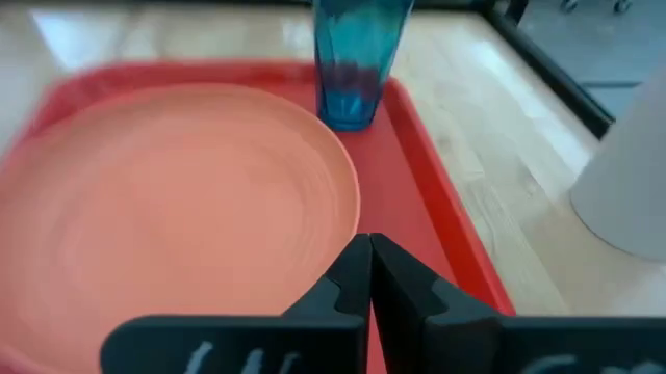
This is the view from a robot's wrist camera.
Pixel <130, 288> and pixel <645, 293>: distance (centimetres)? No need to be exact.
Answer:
37
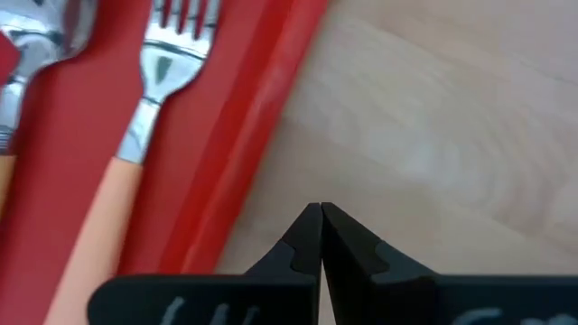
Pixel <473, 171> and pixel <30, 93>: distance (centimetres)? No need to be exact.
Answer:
18
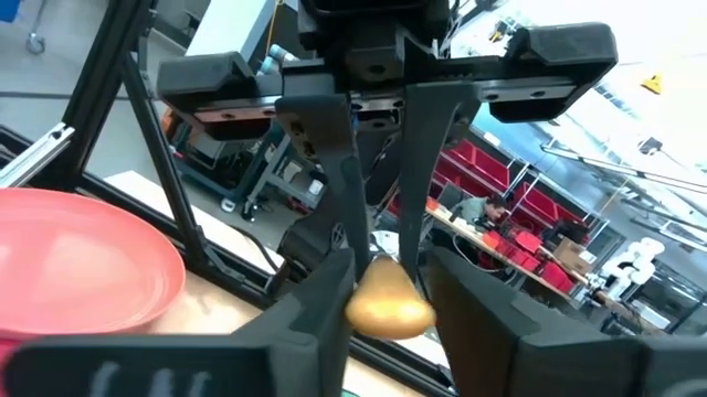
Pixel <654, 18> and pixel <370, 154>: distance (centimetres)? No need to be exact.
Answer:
419
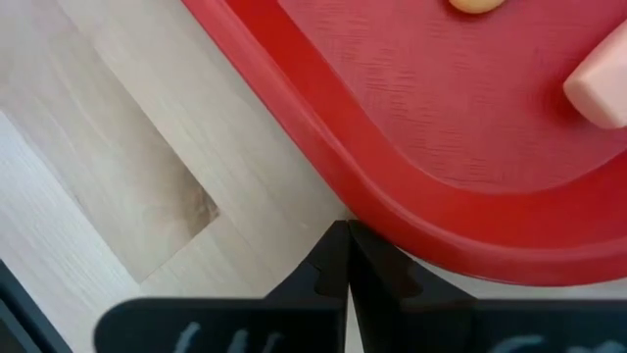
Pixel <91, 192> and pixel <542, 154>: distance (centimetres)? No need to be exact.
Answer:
16
